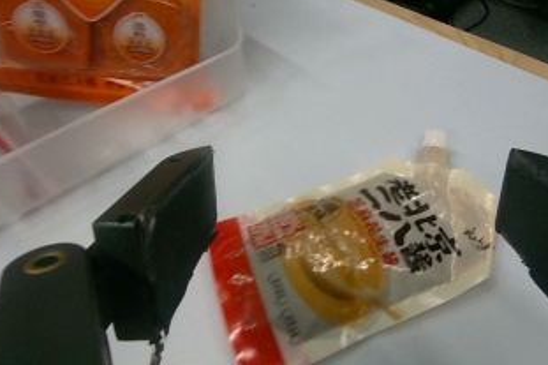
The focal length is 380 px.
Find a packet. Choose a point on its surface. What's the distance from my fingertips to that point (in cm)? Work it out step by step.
Where the fingertips would meet: pixel (348, 175), depth ≈ 11.2 cm
Packet: pixel (340, 261), depth ≈ 19.4 cm
Ahead = object depth - fingertip depth = 19.4 - 11.2 = 8.2 cm
Right of the fingertips ≈ 0.3 cm
Down from the fingertips ≈ 4.9 cm
Total distance = √(ahead² + right² + down²) = √(8.2² + 0.3² + 4.9²) = 9.6 cm
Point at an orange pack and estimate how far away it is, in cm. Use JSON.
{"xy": [94, 0], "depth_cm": 27.2}
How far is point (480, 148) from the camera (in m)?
0.27
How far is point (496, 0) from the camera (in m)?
1.68
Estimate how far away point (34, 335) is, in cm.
4.7
